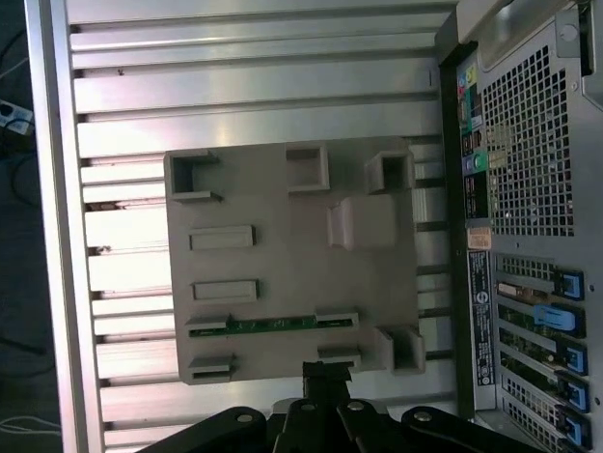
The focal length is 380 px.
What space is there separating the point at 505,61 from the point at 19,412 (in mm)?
1480

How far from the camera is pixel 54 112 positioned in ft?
1.113

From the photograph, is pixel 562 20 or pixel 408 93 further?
pixel 408 93

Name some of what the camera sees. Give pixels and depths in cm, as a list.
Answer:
- grey holder tray (284, 203): 33.6 cm

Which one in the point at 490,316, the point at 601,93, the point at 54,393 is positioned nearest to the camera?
the point at 601,93

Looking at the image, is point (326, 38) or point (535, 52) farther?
point (326, 38)

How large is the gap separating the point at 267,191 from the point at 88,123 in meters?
0.172

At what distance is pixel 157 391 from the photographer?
34.1 cm

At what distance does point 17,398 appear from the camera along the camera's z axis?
112.7 centimetres

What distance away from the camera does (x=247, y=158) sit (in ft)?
1.102

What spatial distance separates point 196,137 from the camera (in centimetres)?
34.2

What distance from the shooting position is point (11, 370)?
3.677ft

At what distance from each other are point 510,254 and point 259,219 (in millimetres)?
199

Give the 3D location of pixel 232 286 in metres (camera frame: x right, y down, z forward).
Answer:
(-0.059, 0.051, 0.326)

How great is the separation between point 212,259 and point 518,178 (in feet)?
0.799

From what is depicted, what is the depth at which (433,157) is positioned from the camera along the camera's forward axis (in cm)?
34.8

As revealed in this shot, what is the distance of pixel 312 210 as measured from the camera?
1.104ft

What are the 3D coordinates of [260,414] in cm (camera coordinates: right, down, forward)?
(-1.2, 5.4, 10.8)
